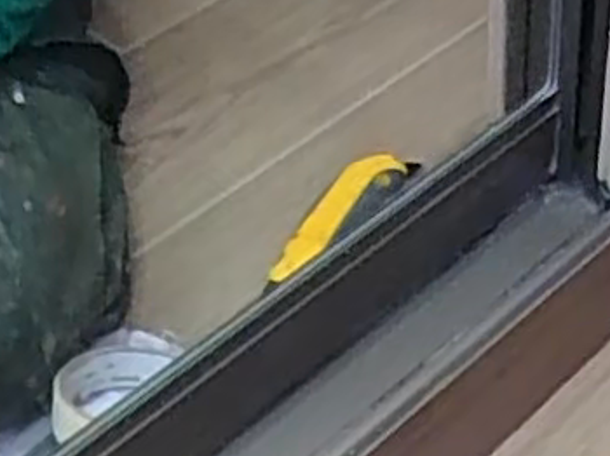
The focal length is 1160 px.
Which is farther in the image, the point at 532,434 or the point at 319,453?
the point at 532,434

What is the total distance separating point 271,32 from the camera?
997 millimetres

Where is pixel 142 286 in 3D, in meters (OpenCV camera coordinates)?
(-0.104, 0.037, 0.745)

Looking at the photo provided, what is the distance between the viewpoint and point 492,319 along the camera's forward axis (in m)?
0.581

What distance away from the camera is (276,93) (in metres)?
0.923

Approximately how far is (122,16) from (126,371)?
1.327 ft

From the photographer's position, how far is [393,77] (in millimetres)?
922

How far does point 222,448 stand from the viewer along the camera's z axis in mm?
541

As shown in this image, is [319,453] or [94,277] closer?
[319,453]

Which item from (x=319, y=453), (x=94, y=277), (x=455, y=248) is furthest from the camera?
(x=94, y=277)

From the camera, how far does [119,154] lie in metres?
0.856

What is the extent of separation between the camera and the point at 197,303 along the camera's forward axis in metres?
0.754

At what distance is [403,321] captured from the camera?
0.596 meters

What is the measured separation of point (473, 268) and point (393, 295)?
0.149ft

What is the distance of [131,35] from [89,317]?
0.379 m

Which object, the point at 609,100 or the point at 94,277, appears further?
the point at 94,277

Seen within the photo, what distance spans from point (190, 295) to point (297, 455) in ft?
0.782

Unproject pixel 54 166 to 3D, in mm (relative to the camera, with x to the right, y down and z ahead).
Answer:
(-151, -37, 698)

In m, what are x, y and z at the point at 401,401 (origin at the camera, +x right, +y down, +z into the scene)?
(0.046, 0.082, 0.555)

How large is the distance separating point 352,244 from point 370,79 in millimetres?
407

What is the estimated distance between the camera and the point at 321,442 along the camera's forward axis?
540 millimetres

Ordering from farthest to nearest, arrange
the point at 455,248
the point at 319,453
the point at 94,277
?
the point at 94,277
the point at 455,248
the point at 319,453

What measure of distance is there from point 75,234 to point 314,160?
211 millimetres
